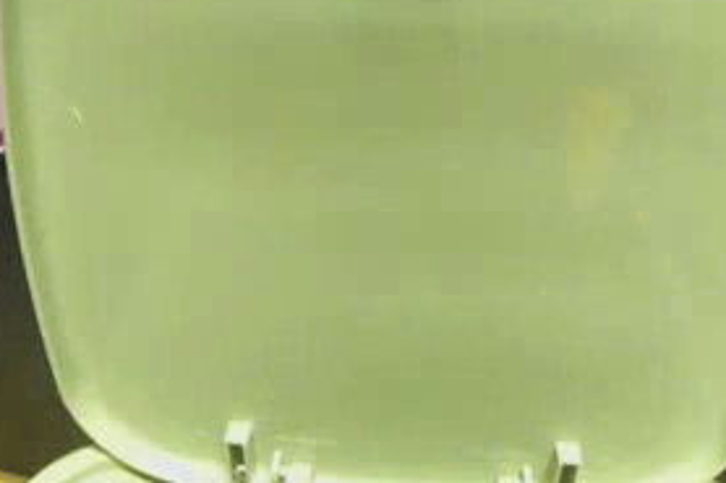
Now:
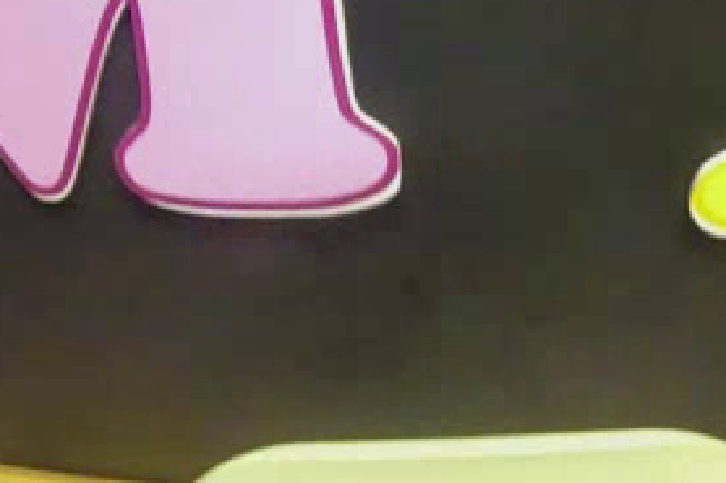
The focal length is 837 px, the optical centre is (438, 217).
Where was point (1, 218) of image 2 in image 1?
out of view
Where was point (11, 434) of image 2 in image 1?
out of view
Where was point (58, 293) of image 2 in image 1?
out of view
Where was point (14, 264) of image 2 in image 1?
out of view
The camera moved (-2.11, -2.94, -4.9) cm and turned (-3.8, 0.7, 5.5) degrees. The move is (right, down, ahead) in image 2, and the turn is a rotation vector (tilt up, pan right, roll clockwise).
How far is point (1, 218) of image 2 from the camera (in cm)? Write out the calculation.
Same point in image 1: out of view, so can't triangulate
Estimated depth ~ 44.1 cm
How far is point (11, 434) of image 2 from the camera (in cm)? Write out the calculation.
Same point in image 1: out of view, so can't triangulate
Estimated depth ~ 57.8 cm
